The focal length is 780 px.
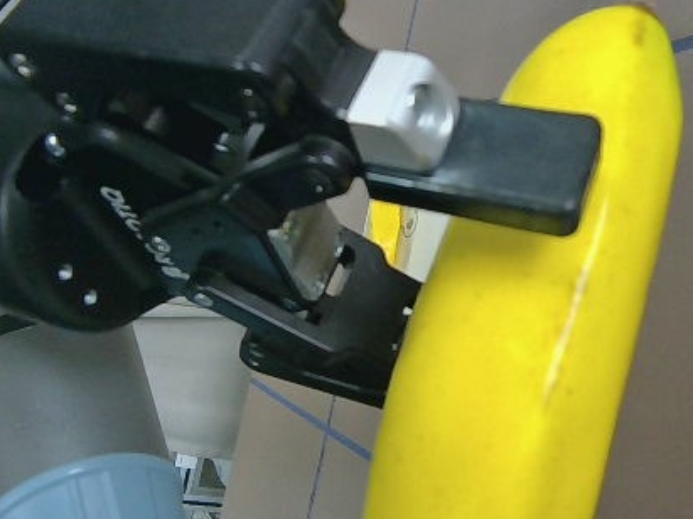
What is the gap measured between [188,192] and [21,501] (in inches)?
7.60

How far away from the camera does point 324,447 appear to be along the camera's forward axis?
101.1cm

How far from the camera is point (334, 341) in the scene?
0.798 ft

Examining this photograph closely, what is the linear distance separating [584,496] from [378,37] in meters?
1.079

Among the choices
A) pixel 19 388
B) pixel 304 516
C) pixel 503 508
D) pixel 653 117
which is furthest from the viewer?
pixel 304 516

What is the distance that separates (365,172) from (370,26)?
110.1 cm

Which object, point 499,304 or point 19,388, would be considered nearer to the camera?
point 499,304

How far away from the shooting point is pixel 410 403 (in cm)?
15.8

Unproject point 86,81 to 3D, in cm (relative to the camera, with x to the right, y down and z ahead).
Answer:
(-5.8, -4.0, 17.7)

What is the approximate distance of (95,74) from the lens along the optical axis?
173 millimetres

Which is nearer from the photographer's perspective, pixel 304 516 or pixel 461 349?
pixel 461 349

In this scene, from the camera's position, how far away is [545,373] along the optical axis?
145 millimetres

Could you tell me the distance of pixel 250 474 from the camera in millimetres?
1263

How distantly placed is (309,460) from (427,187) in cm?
93.6

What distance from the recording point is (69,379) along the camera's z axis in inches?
13.55

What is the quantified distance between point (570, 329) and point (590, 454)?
0.024 m

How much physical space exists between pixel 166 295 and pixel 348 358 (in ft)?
0.199

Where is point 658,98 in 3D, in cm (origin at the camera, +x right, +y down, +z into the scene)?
(6.8, -3.5, 16.5)

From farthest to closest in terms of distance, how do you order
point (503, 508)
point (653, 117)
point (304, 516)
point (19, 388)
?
point (304, 516), point (19, 388), point (653, 117), point (503, 508)

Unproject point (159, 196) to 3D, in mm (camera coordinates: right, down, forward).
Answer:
(-49, -17, 205)

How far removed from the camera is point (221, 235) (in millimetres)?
205

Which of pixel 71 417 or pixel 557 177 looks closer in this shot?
pixel 557 177

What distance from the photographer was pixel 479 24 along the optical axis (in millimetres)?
863
